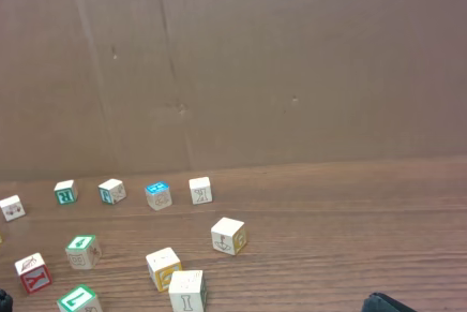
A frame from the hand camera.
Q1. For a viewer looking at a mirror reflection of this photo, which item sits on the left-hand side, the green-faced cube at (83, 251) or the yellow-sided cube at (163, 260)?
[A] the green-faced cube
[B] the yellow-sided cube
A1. [B]

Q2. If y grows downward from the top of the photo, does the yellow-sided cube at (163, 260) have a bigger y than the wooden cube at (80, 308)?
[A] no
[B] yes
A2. [A]

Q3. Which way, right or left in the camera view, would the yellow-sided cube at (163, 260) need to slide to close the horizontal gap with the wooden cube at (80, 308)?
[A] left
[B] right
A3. [A]

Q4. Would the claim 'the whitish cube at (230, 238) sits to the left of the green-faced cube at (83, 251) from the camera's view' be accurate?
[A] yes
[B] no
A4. [B]

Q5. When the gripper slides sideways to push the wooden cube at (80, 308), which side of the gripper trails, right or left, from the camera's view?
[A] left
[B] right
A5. [B]

